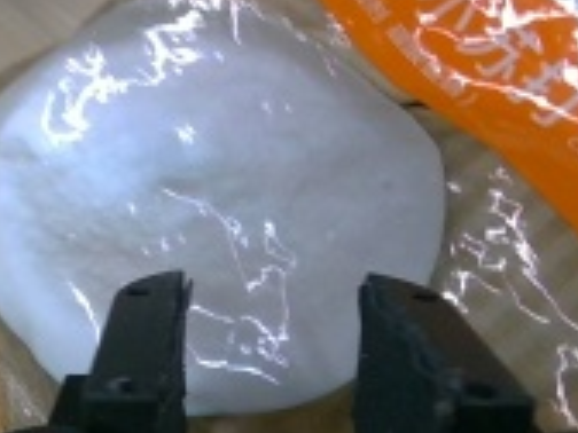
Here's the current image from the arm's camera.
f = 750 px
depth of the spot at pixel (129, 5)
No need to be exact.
156 mm
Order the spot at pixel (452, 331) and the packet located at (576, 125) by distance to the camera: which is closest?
the spot at pixel (452, 331)
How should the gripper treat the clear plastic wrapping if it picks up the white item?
Grip gently and avoid snagging or tearing the loose, crinkled film.
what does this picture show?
A close wrist-camera view of a pale, rounded plastic-wrapped item between two dark gripper fingers, with an orange package beside it.
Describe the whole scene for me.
A smooth, rounded whitish item under shiny clear plastic fills most of the view, with two dark gripper fingers in front of it at the bottom. An orange glossy package with pale lettering cuts across the upper right corner. Wood-grain surface shows through around them.
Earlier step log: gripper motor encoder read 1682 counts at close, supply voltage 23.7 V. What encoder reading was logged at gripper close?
1682 counts
